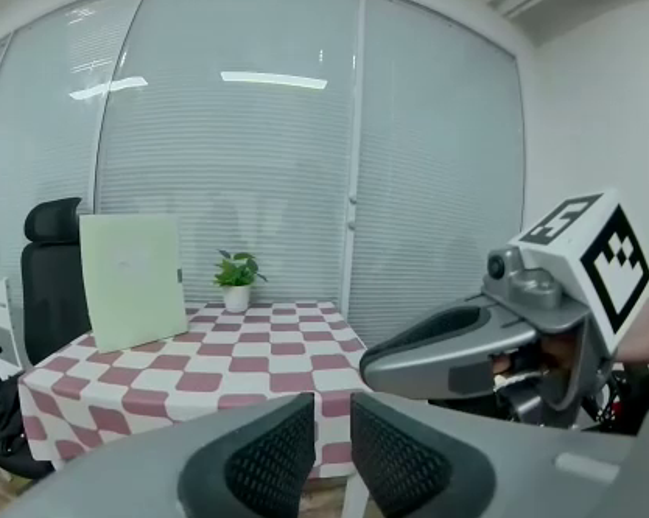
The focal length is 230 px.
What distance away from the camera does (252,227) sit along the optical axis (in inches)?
35.66

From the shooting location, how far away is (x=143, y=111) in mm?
764

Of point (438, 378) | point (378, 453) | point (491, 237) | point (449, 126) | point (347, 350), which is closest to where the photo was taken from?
point (378, 453)

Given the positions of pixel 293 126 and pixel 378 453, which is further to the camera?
pixel 293 126

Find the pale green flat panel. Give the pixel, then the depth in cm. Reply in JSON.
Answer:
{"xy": [134, 277], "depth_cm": 48.0}

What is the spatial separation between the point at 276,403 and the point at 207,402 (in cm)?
34.6

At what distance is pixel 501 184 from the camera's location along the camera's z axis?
1085mm

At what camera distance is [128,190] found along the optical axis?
79.9 cm

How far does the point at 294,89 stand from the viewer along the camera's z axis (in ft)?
2.831

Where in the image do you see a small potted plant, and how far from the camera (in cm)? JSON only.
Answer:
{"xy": [238, 277], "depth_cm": 79.7}

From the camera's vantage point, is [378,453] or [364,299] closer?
[378,453]

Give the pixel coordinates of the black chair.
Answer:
(52, 251)

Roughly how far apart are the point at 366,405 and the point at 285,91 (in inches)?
42.89

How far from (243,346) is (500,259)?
1.844ft

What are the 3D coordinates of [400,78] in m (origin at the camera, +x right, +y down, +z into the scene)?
(0.343, -0.844, 0.926)

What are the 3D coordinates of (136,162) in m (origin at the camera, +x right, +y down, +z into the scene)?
(-0.764, -0.406, 0.790)

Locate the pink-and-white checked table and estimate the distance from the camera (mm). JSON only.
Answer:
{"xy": [256, 355], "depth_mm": 507}

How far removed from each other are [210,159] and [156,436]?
99.0cm

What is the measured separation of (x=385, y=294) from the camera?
1033mm

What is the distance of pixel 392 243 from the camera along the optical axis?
1.010 meters

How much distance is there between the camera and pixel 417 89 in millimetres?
946
